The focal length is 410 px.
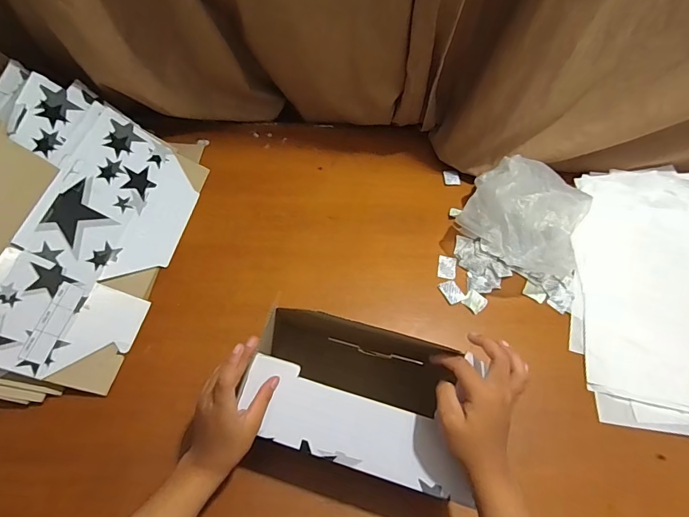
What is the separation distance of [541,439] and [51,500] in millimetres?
633

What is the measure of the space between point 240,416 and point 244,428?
0.014 metres

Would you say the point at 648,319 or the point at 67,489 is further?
the point at 648,319

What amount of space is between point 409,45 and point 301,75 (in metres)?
0.203

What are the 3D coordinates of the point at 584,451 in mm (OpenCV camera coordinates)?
(319, 255, 578)

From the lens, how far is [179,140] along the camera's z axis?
2.590ft

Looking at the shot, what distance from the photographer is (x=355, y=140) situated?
81.8 centimetres

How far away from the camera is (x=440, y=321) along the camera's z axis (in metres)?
0.651

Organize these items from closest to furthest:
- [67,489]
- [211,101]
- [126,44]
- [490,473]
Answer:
[490,473] → [67,489] → [126,44] → [211,101]

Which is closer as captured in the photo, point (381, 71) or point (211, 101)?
point (381, 71)

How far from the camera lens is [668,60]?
59.8 centimetres

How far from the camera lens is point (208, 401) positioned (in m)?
0.426

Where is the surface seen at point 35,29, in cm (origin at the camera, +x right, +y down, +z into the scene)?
(-47.6, -35.3, 58.4)

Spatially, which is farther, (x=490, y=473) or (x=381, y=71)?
(x=381, y=71)

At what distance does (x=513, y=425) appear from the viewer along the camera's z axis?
0.601m

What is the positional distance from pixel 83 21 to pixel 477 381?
698 mm

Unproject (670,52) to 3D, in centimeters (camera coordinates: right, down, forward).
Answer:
(47.1, -30.0, 58.8)

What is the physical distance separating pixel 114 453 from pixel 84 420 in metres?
0.061

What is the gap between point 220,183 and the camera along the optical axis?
74.4cm

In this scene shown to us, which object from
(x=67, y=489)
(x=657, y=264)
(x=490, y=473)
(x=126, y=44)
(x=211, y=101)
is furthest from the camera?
(x=211, y=101)

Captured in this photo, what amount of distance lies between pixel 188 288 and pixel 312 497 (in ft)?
1.133

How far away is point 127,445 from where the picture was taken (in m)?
0.542

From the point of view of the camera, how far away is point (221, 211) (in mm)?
714
